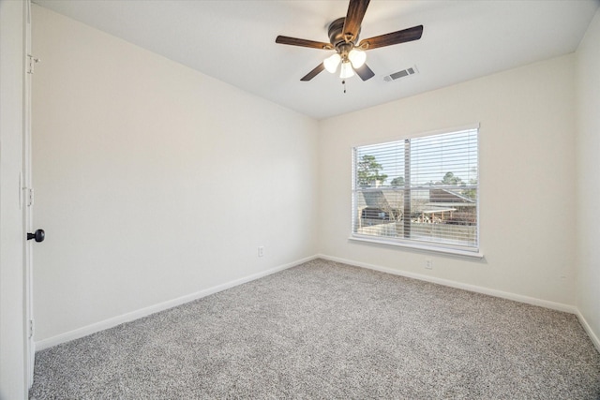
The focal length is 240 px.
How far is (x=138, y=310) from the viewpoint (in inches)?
90.4

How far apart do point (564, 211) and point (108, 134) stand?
4410 millimetres

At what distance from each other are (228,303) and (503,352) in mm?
2432

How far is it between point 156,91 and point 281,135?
1.79 meters

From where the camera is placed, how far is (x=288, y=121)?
3.89 meters

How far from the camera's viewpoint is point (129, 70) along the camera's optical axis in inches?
88.3

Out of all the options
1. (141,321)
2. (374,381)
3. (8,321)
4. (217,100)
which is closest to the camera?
(8,321)

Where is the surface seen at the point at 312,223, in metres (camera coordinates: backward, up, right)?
(-4.36, -0.42, 0.23)

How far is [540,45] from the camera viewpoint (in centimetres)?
225

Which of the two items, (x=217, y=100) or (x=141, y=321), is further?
(x=217, y=100)

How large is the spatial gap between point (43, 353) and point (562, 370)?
3636mm

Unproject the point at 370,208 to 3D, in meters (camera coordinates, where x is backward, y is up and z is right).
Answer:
(-3.93, -0.14, 1.16)

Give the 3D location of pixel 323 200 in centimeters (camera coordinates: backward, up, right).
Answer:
(-442, -2, 44)

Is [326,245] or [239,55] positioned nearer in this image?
[239,55]

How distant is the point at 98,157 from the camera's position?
208 centimetres

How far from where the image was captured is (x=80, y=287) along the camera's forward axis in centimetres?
198

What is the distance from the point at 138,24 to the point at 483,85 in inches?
142

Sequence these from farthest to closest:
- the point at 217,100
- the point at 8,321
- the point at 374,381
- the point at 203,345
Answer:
the point at 217,100
the point at 203,345
the point at 374,381
the point at 8,321

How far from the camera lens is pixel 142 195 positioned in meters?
2.33

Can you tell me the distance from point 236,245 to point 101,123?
6.17ft

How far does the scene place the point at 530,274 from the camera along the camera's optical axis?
102 inches

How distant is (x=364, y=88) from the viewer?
3141 millimetres

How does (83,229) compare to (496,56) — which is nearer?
(83,229)
